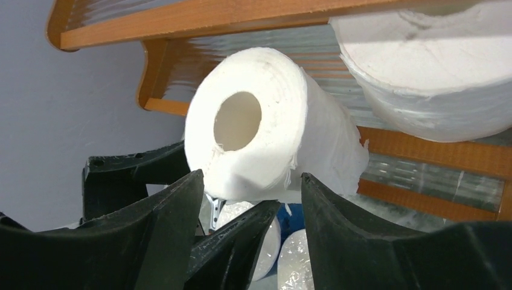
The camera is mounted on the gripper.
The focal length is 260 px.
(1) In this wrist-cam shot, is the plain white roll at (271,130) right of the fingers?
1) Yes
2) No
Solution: 1)
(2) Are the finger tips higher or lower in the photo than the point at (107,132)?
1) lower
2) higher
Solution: 1)
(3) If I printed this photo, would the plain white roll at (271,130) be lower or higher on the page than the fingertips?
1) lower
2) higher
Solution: 2)
